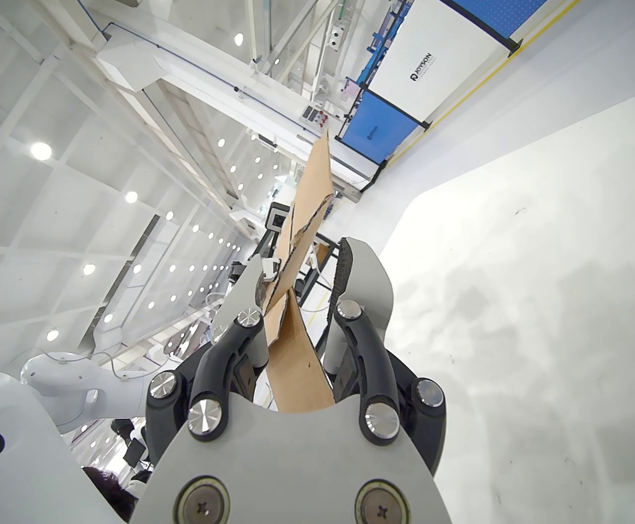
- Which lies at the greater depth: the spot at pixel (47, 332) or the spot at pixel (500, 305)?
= spot at pixel (47, 332)
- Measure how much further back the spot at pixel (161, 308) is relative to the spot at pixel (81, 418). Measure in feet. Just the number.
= 17.6
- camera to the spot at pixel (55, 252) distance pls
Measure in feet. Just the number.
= 10.0
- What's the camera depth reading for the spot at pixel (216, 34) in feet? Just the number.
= 11.4
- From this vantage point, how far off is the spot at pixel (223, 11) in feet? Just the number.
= 11.0
